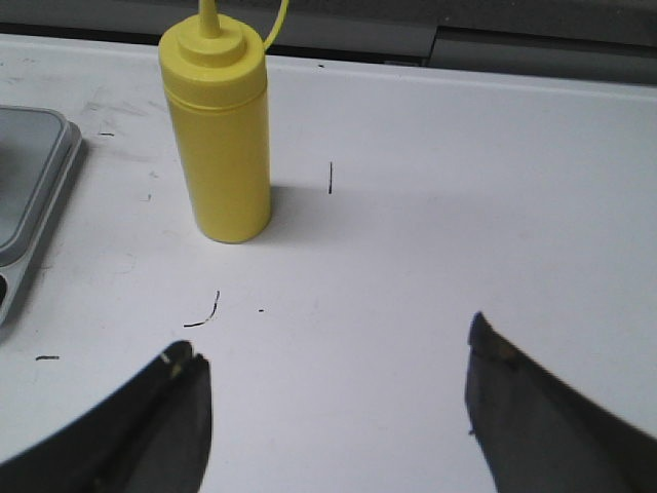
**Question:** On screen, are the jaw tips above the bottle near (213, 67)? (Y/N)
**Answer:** N

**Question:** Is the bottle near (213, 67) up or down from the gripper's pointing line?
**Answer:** up

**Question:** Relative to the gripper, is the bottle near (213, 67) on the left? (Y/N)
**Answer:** Y

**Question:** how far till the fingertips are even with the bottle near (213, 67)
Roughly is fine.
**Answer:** 20 centimeters

